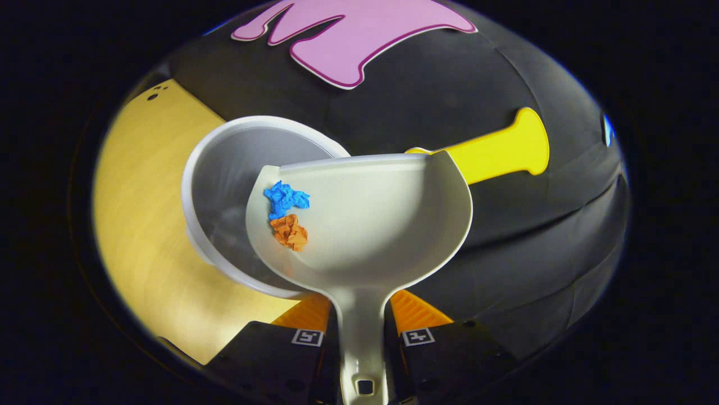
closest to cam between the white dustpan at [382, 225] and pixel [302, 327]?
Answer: Pixel [302, 327]
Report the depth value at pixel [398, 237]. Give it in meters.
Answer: 0.16 meters
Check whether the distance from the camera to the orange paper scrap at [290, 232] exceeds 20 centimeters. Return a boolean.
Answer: False
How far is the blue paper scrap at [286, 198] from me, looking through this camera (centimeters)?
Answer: 17 centimeters
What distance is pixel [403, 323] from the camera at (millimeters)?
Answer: 78 millimeters
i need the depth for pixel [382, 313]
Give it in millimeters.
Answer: 92 millimeters
